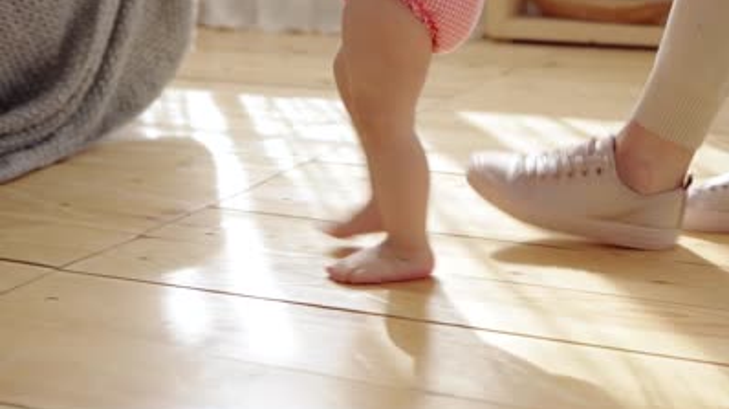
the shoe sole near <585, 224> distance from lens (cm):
202.9
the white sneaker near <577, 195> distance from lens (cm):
203.4
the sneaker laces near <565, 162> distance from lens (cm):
205.8
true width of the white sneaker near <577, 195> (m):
0.111
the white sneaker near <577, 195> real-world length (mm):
254
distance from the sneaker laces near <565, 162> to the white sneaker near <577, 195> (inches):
1.9
